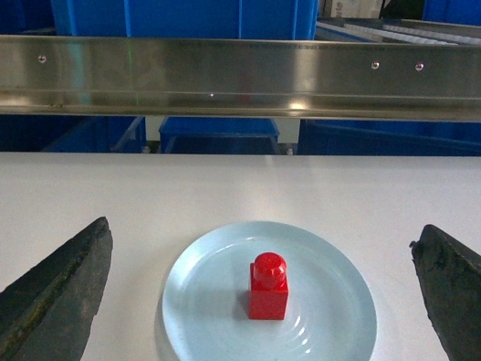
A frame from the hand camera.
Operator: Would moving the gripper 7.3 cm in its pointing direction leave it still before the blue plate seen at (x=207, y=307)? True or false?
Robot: true
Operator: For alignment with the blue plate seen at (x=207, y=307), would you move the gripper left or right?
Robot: left
